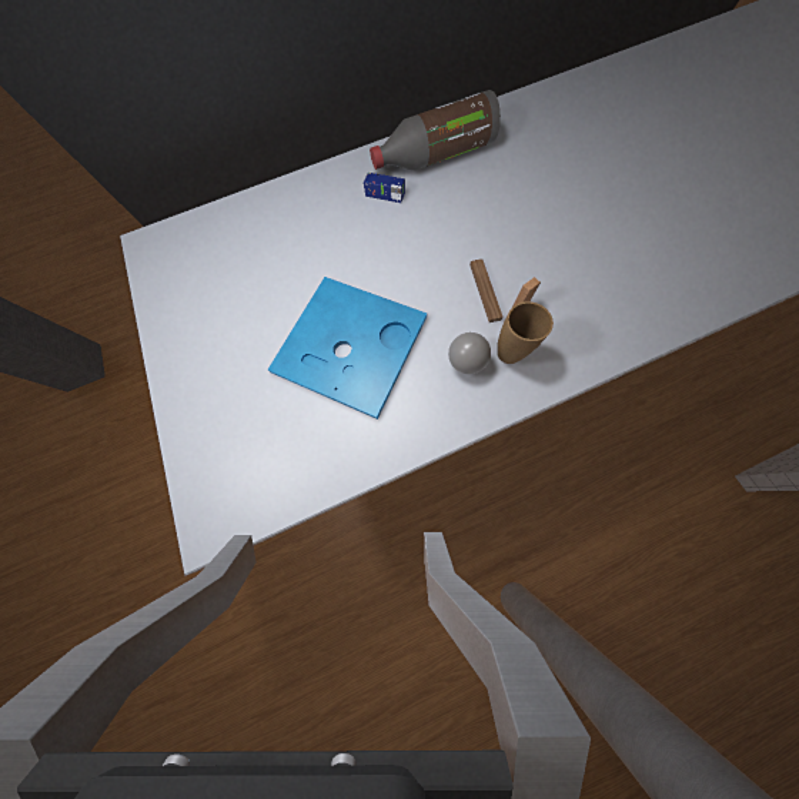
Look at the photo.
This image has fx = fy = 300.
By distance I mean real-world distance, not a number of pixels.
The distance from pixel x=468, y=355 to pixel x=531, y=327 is 0.09 m.
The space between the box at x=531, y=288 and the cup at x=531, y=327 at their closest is 0.04 m.
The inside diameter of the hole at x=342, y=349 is 0.03 m.
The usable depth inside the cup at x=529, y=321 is 0.08 m.
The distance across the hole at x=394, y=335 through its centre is 0.04 m.
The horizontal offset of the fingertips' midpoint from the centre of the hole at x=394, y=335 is 0.24 m.
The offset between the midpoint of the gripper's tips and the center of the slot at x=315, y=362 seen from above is 0.23 m.
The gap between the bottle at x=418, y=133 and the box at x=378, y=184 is 0.01 m.
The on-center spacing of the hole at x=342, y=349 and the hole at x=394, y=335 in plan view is 0.08 m.
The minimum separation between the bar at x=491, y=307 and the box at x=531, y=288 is 0.02 m.
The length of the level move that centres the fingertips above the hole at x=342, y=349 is 0.23 m.
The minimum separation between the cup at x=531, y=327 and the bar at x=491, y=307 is 0.03 m.
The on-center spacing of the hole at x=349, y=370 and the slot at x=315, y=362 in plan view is 0.05 m.
